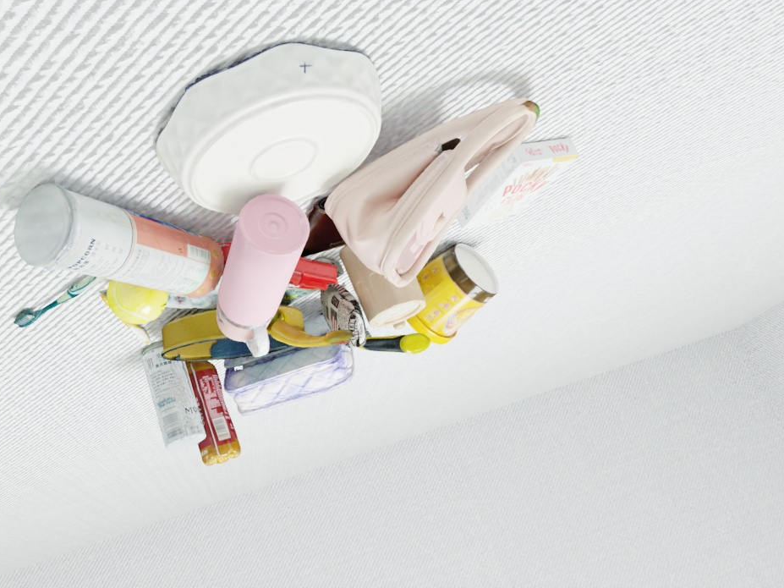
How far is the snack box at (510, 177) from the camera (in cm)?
96.5
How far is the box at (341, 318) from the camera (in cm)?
103.5
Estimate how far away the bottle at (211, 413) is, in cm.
113.1
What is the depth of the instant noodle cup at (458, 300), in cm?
114.0
